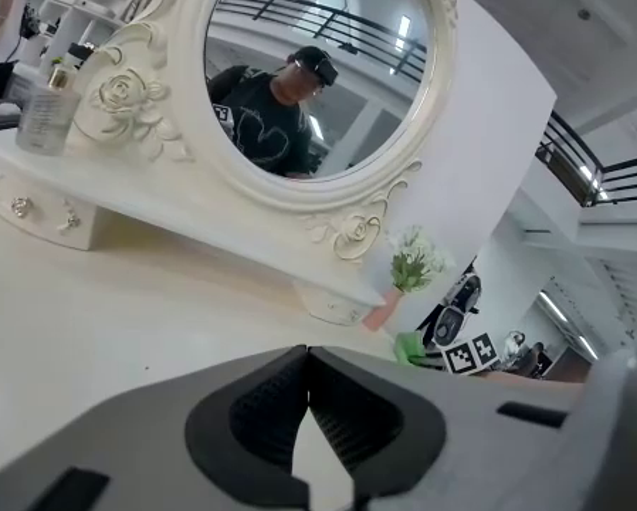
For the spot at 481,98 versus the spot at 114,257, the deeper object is the spot at 481,98.
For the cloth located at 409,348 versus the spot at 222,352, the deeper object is the cloth located at 409,348.
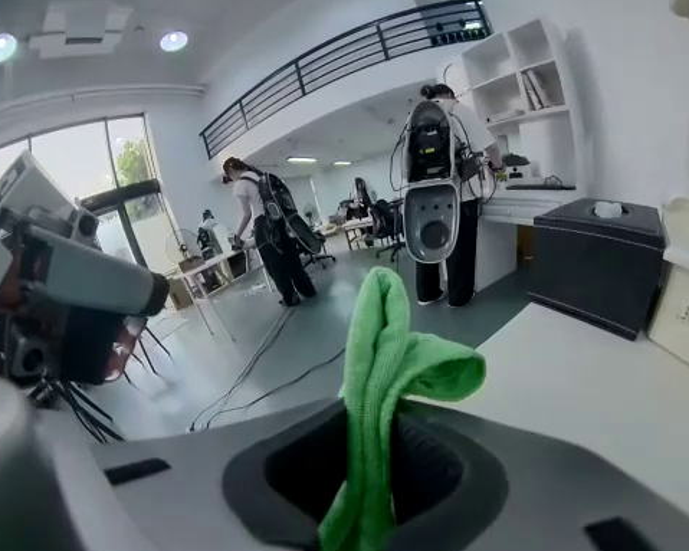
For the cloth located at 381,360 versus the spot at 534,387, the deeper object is the spot at 534,387.
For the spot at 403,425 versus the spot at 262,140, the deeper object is the spot at 262,140.
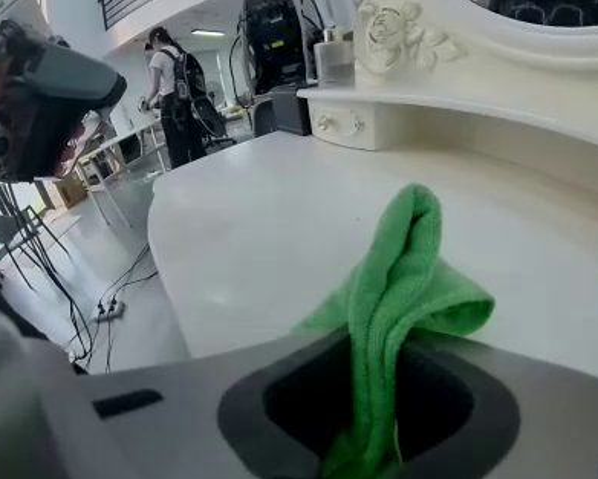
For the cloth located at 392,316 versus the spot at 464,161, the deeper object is the spot at 464,161.
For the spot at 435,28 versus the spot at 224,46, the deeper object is the spot at 224,46.
